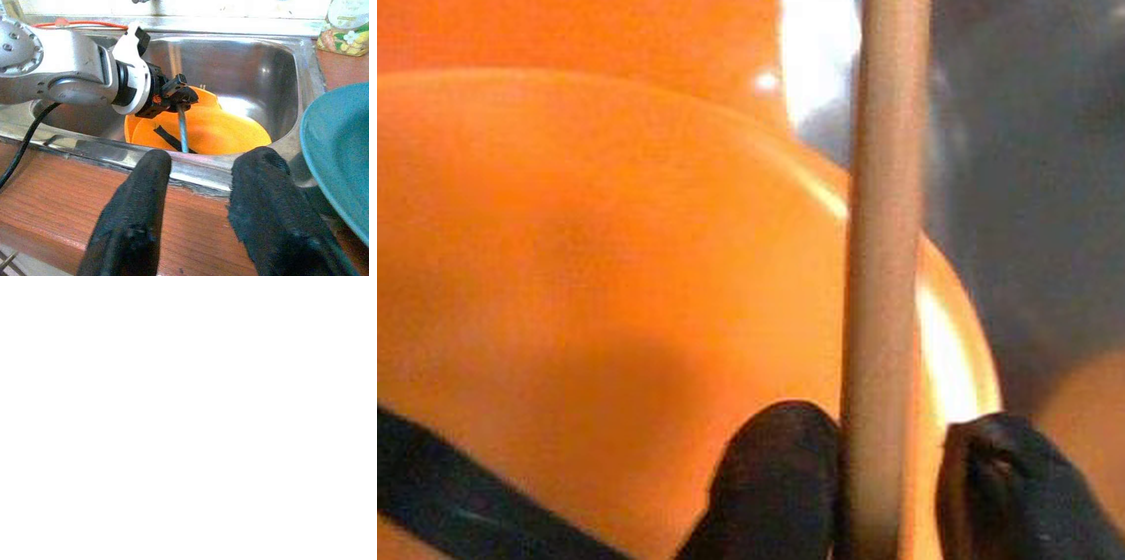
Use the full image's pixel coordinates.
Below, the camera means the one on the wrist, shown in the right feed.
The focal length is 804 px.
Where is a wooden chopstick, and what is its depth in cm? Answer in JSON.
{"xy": [890, 202], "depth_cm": 8.5}
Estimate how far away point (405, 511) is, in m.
0.15
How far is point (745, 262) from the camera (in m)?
0.19
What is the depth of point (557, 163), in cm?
16.6
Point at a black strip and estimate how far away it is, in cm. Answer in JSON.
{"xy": [423, 501], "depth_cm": 15.1}
